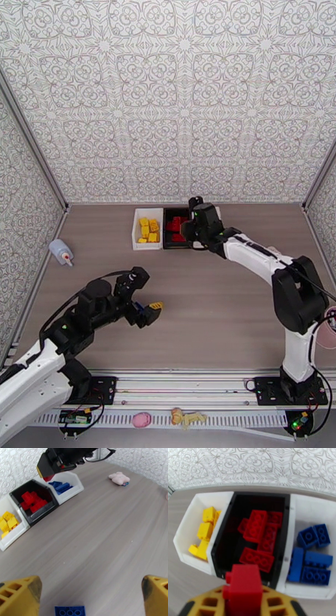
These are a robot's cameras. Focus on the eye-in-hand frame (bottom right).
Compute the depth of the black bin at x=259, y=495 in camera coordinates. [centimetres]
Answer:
22 centimetres or so.
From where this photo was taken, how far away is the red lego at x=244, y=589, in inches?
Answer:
Around 2 inches.
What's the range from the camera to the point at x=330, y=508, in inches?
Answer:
Looks like 7 inches.
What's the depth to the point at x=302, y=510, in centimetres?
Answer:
Somewhere near 22 centimetres.
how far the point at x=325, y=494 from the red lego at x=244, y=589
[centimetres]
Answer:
About 35 centimetres apart.
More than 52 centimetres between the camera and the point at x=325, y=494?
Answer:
No.
